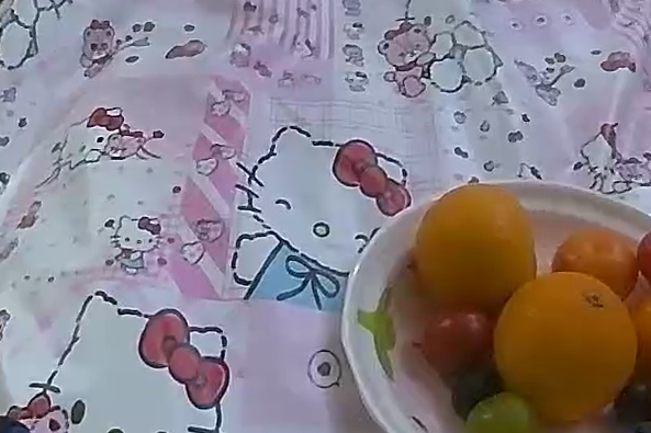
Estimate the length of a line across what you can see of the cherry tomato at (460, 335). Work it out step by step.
True size ~ 3.2 cm
Endpoints: (424, 356), (490, 320)
Size in pixels = sqrt((490 - 424)**2 + (356 - 320)**2) = 75 px
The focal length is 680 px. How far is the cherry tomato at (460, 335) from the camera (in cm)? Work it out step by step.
Depth = focal length * true size / size in pixels = 680 * 3.2 / 75 = 29.0 cm
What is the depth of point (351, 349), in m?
0.274
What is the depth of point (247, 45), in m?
0.445
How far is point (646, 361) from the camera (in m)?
0.277
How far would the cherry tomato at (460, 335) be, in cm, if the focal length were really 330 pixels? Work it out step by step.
Depth = focal length * true size / size in pixels = 330 * 3.2 / 75 = 14.1 cm
